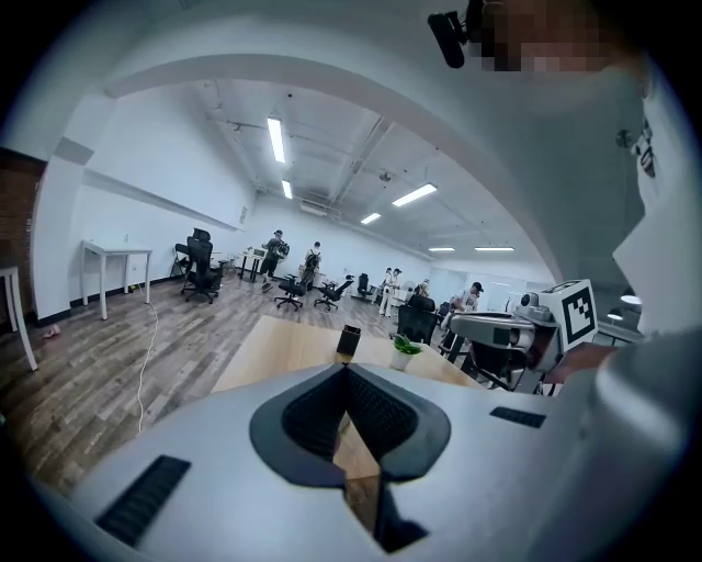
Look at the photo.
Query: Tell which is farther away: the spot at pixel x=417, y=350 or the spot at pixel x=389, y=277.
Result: The spot at pixel x=389, y=277
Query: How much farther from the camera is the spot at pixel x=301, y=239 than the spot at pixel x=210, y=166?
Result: 3.51m
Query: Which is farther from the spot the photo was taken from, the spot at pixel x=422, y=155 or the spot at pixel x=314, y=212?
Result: The spot at pixel x=314, y=212
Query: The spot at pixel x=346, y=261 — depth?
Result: 6.17m
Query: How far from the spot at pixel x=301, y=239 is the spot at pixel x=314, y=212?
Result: 1.09m
